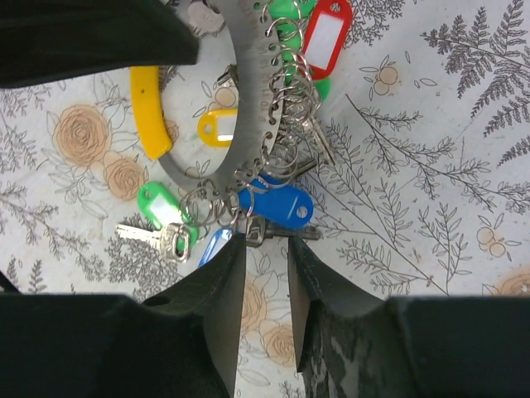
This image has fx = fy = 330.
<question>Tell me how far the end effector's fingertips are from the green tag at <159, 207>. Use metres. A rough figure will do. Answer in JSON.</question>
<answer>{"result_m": 0.09}</answer>
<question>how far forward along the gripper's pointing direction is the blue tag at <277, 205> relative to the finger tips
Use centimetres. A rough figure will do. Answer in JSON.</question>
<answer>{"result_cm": 3}</answer>
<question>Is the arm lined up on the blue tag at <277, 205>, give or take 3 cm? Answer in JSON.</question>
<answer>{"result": true}</answer>
